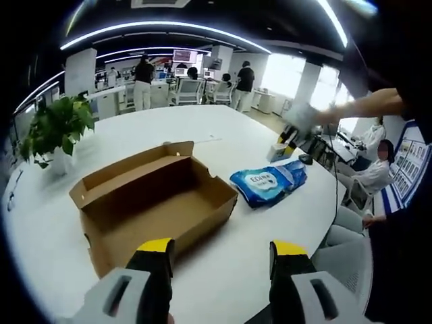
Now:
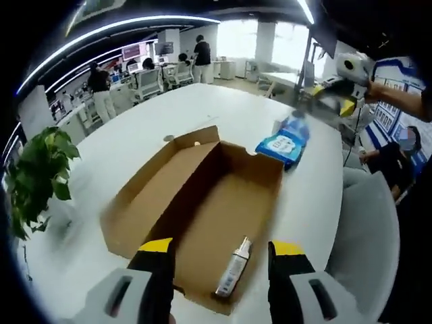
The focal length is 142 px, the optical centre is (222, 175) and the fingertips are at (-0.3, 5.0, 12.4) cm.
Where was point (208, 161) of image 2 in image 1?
[173, 170]
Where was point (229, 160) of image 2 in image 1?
[195, 177]
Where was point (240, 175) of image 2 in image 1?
[200, 193]
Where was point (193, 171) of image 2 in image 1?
[151, 171]
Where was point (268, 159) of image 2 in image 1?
[223, 184]
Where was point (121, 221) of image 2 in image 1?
[91, 190]
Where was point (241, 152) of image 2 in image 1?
[204, 171]
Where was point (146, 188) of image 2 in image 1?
[121, 175]
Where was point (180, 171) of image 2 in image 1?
[147, 169]
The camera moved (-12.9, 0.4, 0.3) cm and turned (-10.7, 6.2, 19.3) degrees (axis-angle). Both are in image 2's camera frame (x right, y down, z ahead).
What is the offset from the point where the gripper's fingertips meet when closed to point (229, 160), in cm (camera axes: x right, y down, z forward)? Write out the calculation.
In image 1: (195, 177)
Lens distortion: small
Without the rotation = (195, 177) rotated by (10.7, -6.2, -19.3) degrees = (176, 162)
Disparity in x = 176 - 229 = -53 px
Pixels from centre = 176 - 222 = -46 px
Depth = (focal length · move right - pixels from centre · move ahead) / disparity = (142 · (-12.9) - (-46) · 0.3) / (-53) = (-1831.8 - (-13.8)) / (-53) = -1818 / (-53) = 34.3 cm
Right of the camera = (x - centre x) · depth / focal length = (229 - 222) · 34.3 / 142 = 1.7 cm
Down from the camera = (y - centre y) · depth / focal length = (160 - 175) · 34.3 / 142 = -3.6 cm
From the fingertips = (right, down, depth) - fingertips = (1.7, -3.6, 34.3) - (-0.3, 5.0, 12.4) = (2.0, -8.6, 21.9) cm
Between the fingers? no
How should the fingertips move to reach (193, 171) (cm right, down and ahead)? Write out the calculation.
In image 1: (151, 171)
Lens distortion: too large to triangulate
Depth by eye ≈ 26.1 cm
Right of the camera = (x - centre x) · depth / focal length = (193 - 222) · 26.1 / 142 = -5.3 cm
Down from the camera = (y - centre y) · depth / focal length = (171 - 175) · 26.1 / 142 = -0.7 cm
From the fingertips = (right, down, depth) - fingertips = (-5.3, -0.7, 26.1) - (-0.3, 5.0, 12.4) = (-5.0, -5.7, 13.7) cm
Between the fingers? no
